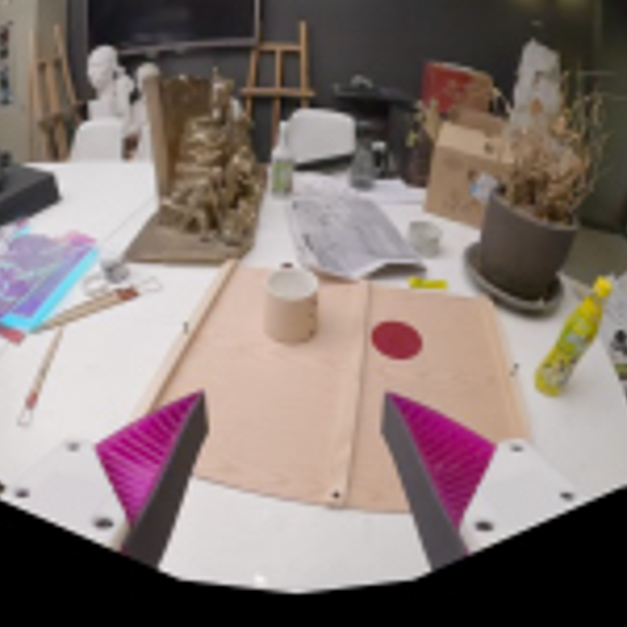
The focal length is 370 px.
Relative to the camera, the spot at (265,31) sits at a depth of 2022mm.
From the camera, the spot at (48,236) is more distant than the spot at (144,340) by 161mm.
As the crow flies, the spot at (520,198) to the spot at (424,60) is 2143mm.
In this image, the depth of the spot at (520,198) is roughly 676mm.
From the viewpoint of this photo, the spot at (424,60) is 2095mm away.
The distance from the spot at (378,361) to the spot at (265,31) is 2558mm.
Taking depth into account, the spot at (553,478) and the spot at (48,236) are 1028mm apart.
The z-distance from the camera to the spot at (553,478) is 81mm.
